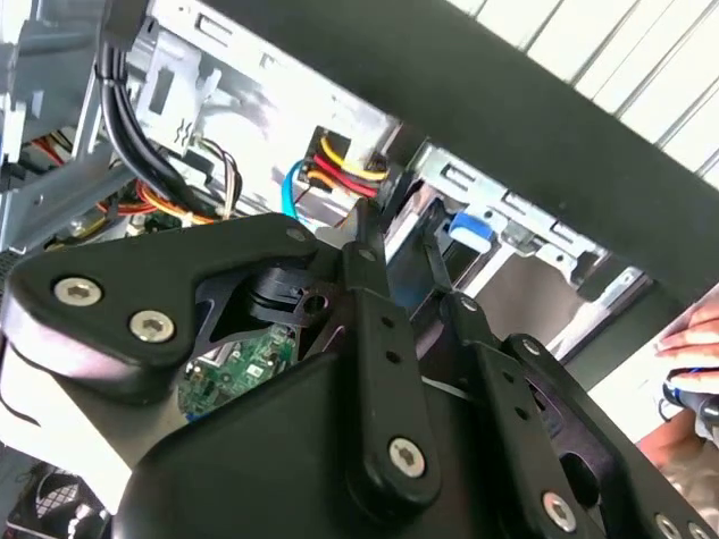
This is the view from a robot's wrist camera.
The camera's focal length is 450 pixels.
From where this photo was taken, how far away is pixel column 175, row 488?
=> 5.3cm
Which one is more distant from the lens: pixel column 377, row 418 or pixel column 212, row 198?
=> pixel column 212, row 198
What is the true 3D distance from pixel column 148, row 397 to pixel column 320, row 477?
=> 2.9cm
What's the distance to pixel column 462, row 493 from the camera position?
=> 7.2cm
